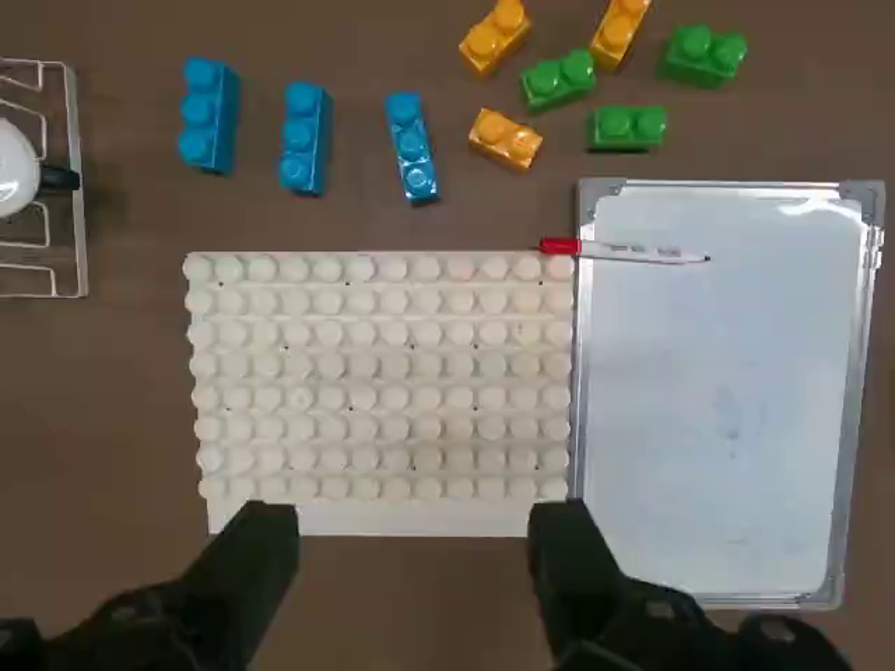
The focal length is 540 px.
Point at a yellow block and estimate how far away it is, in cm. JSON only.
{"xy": [505, 140], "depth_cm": 48.7}
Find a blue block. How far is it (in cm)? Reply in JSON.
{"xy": [210, 108], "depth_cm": 48.6}
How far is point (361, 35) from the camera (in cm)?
52.1
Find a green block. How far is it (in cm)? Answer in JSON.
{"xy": [554, 83], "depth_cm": 47.3}
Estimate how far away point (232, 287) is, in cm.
52.3
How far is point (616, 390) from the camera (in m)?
0.54
